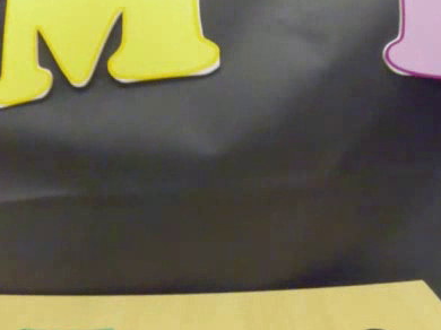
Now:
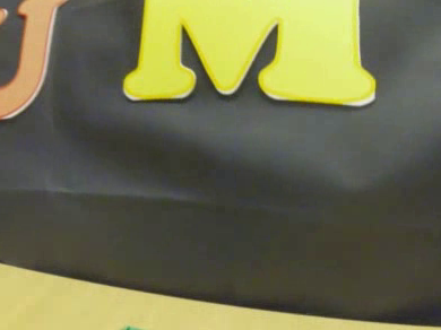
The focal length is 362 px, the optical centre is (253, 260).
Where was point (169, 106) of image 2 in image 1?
[33, 107]
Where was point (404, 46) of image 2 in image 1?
[246, 11]
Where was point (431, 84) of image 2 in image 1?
[276, 42]
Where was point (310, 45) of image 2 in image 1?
[153, 26]
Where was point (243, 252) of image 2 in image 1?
[121, 239]
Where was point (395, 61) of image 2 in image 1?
[238, 26]
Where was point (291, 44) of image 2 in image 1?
[135, 28]
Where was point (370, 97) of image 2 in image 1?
[215, 64]
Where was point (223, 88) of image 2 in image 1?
[76, 81]
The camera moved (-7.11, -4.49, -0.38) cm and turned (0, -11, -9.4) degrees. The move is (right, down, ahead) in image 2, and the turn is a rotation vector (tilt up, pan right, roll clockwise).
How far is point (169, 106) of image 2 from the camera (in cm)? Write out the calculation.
In image 1: (33, 107)
Lens distortion: too large to triangulate
Depth by eye ≈ 43.8 cm
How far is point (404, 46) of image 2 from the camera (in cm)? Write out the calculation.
In image 1: (246, 11)
Lens distortion: too large to triangulate
Depth by eye ≈ 34.3 cm
